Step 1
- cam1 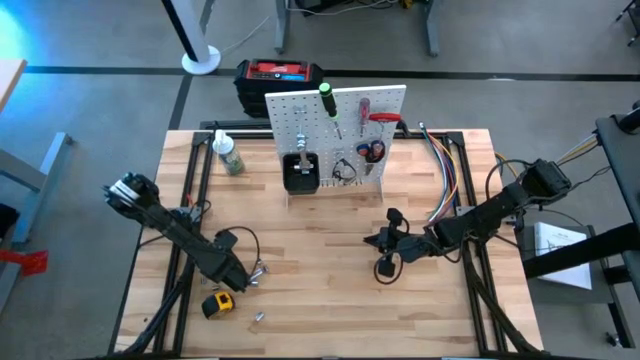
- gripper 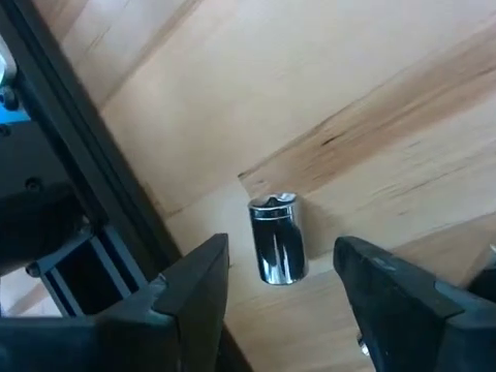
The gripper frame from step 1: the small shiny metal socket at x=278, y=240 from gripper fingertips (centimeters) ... 1.0
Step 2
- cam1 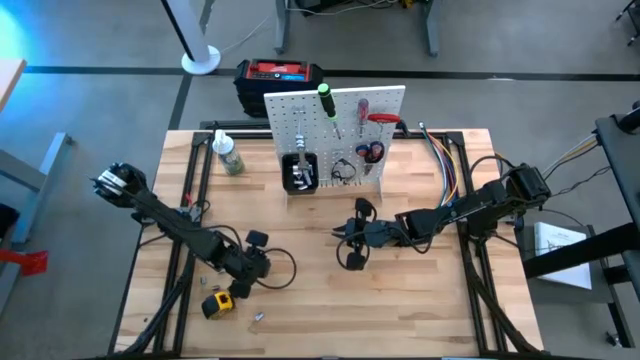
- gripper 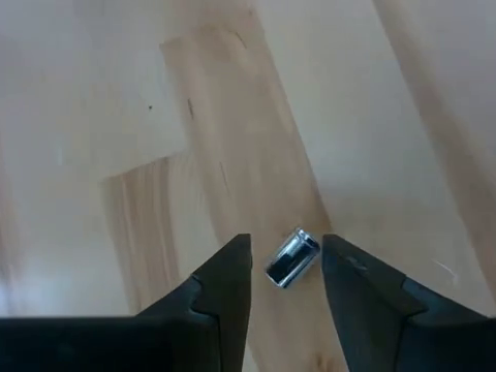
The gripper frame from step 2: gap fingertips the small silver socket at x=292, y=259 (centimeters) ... 1.0
